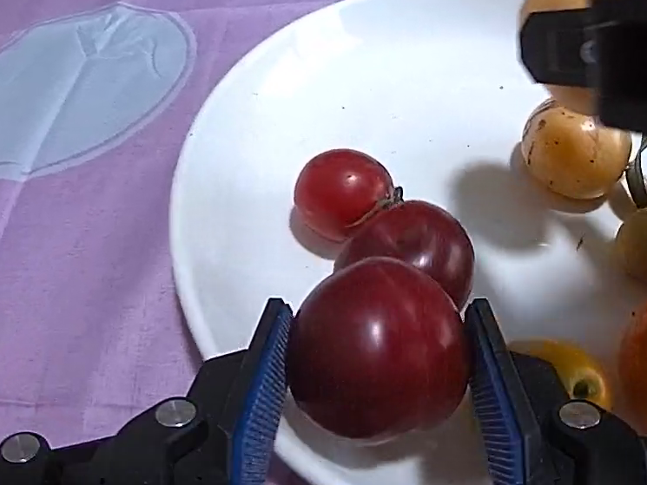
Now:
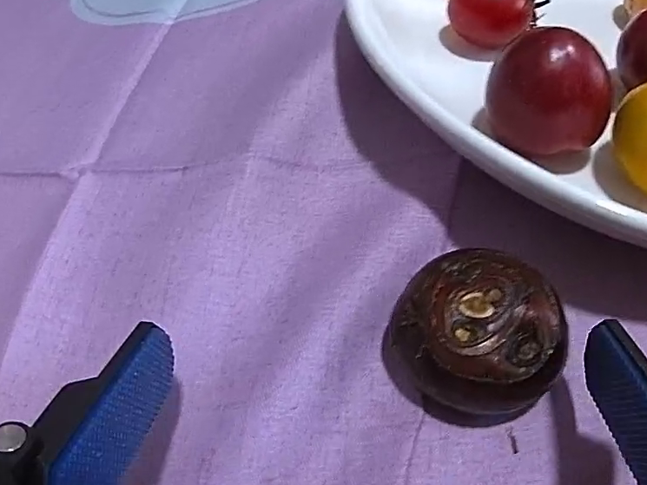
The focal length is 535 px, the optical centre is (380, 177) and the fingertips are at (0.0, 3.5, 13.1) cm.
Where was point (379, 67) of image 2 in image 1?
[186, 309]
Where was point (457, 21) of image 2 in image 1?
[304, 210]
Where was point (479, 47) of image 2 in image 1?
[329, 242]
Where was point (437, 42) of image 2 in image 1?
[285, 230]
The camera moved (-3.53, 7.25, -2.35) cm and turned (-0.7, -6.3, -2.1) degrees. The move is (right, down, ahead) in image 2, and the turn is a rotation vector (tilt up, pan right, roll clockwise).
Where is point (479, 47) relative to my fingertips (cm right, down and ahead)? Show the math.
Match in image 1: (329, 242)
Lens distortion: small
Corrected for the turn = (329, 242) rotated by (0.7, 6.3, 2.1) degrees = (386, 234)
Shift in y = 234 - 47 = 187 px
Pixels from centre = 234 - 177 = 57 px
Depth = (focal length · move down - pixels from centre · move ahead) / shift = (535 · 7.25 - 57 · (-2.35)) / 187 = (3878.75 - (-133.95)) / 187 = 4012.7 / 187 = 21.5 cm
Right of the camera ≈ 4.1 cm
Down from the camera ≈ -5.4 cm
Offset = (right, down, depth) - fingertips = (4.1, -5.4, 21.5) - (0.0, 3.5, 13.1) = (4.1, -8.9, 8.4) cm
Is that point where the fingertips would close? no
